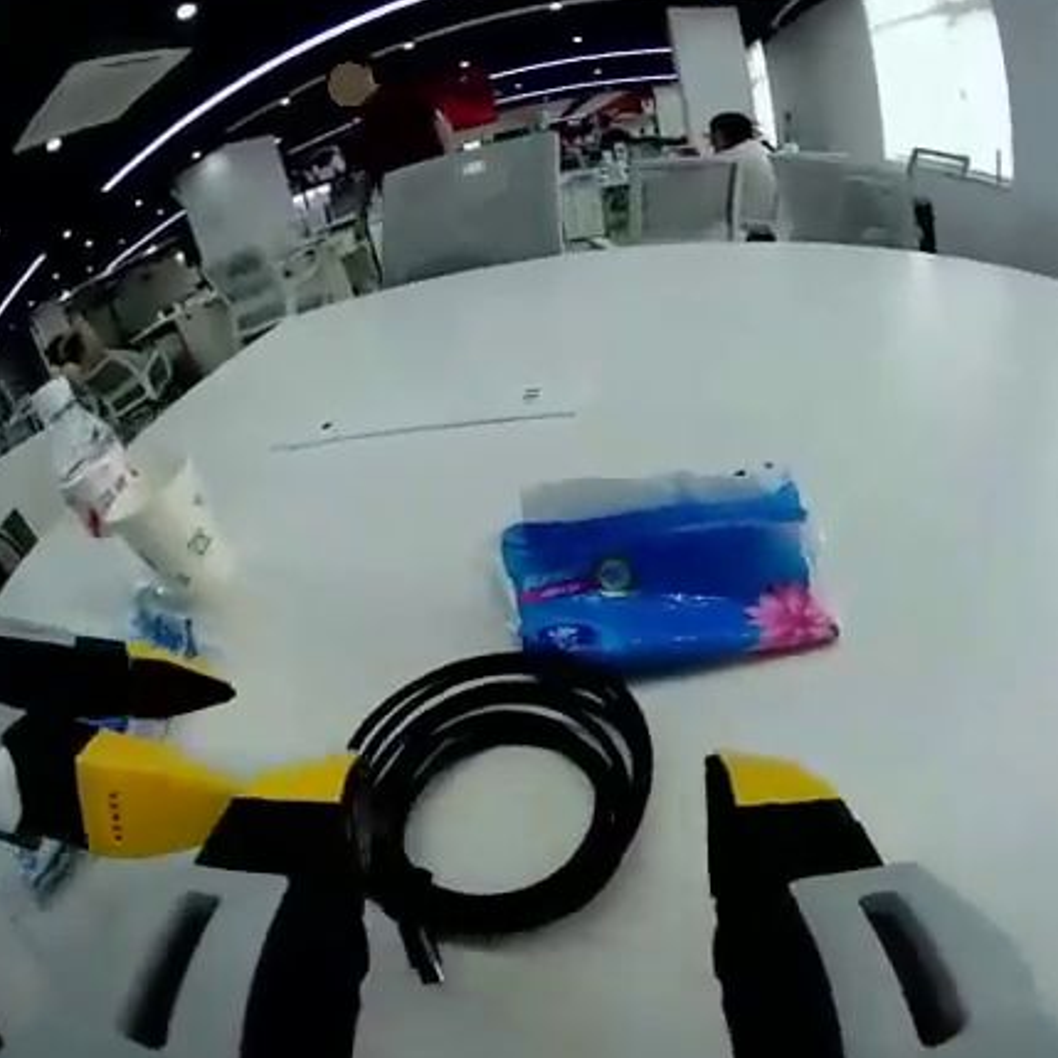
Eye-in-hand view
### how wide would u say the blue tissue pack is
Report lengths in metres. Round it.
Probably around 0.08 m.

### For this image, determine the depth of the blue tissue pack. Report lengths in metres. Round it.
That's 0.22 m.

### Compute the norm of the vector from the bottle at column 90, row 467 to the paper cup at column 191, row 526. Report lengths in metres. Round it.
approx 0.10 m

### Please report the distance between the lens and the bottle. Report lengths in metres. Round it.
0.26 m or so.

### Tell me the distance from the camera to the white power strip. Report lengths in metres. Round it.
Looks like 0.43 m.

### Quick check: how far is the blue tissue pack at column 672, row 580 from the white power strip at column 432, row 422, in metres? Round it.
I get 0.27 m.

